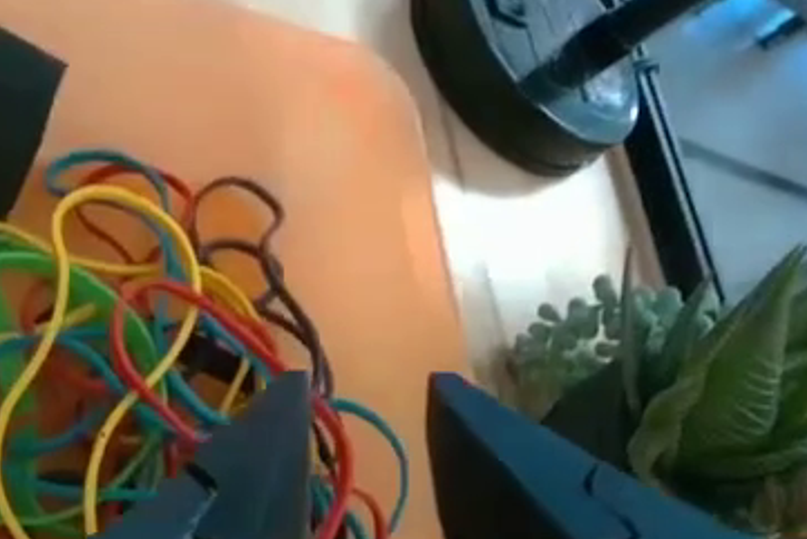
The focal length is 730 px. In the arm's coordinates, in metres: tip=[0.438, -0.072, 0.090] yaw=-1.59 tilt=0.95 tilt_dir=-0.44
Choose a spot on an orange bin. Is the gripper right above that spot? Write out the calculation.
Orange bin: pixel (343, 137)
Spot straight below the gripper: (158, 515)
Gap right in the picture ~ 0.029 m
Gap up in the picture ~ 0.102 m
Picture right, in the arm's axes = (cos(yaw), sin(yaw)) = (cos(-1.59), sin(-1.59)) = (-0.019, -1.000)
Picture up, in the arm's axes = (-sin(yaw), cos(yaw)) = (1.000, -0.019)
Move = gap right * picture right + gap up * picture up = 0.029 * (-0.019, -1.000) + 0.102 * (1.000, -0.019) = (0.101, -0.031) m
New position = tip + move = (0.438, -0.072) + (0.101, -0.031) = (0.539, -0.103) m
Length of the move = sqrt(0.101**2 + (-0.031)**2) = 0.106 m
Lined up (within 0.02 m)? 0.106 >= 0.02, so no
